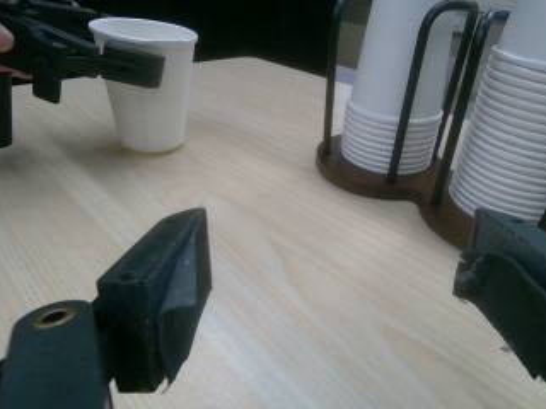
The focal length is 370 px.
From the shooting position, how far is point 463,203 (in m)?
0.236

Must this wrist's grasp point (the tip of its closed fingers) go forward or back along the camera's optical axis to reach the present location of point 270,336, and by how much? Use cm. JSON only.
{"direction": "forward", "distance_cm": 6.2}

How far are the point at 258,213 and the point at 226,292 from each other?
72mm

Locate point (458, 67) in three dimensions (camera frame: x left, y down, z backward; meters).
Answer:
(-0.138, -0.102, -0.264)

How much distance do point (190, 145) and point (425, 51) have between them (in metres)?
0.211

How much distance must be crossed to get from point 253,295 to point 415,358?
0.084 metres

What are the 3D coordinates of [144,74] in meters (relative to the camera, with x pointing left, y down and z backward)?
(0.089, -0.092, -0.268)

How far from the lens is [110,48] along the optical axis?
0.845 ft

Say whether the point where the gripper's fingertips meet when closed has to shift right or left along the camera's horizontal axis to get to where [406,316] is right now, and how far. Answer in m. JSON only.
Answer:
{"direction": "right", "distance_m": 0.049}

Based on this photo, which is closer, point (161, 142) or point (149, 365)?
point (149, 365)

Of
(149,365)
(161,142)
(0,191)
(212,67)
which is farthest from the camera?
(212,67)

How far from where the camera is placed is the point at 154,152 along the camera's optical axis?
0.325 m

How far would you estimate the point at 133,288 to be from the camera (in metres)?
0.065

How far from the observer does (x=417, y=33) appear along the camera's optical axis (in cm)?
22.9

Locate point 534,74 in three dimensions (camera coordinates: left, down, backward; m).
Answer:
(-0.134, -0.067, -0.178)

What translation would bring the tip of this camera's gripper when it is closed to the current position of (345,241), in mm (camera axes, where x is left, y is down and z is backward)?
(-27, 17, -120)

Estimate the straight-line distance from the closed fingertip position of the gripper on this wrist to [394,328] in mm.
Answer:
94

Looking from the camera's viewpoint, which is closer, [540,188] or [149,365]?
[149,365]

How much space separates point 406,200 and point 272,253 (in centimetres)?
11.5

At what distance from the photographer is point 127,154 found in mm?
326

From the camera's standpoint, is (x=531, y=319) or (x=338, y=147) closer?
(x=531, y=319)

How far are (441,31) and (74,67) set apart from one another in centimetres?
23.5

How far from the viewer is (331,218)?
25.0 centimetres

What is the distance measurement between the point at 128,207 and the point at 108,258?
0.051 m

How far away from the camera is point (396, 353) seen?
0.539 feet

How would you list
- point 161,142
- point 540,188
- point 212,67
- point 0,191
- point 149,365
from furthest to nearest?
point 212,67, point 161,142, point 0,191, point 540,188, point 149,365

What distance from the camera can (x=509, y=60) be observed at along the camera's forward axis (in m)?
0.188
